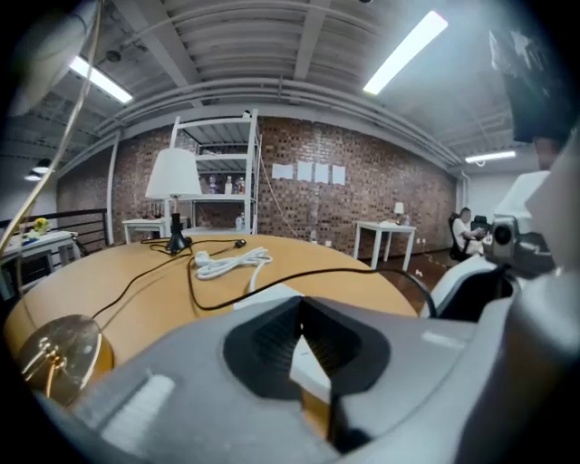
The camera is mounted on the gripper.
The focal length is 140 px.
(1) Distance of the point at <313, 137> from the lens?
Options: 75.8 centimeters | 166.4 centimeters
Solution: 166.4 centimeters
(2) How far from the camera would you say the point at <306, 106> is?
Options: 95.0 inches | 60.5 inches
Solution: 60.5 inches
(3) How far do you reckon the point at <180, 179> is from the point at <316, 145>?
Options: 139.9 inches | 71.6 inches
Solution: 71.6 inches
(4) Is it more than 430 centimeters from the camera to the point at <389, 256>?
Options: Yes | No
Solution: No
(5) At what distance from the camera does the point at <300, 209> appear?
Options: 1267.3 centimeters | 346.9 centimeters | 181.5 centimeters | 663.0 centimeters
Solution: 181.5 centimeters
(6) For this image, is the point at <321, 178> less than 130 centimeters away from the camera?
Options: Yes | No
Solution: No
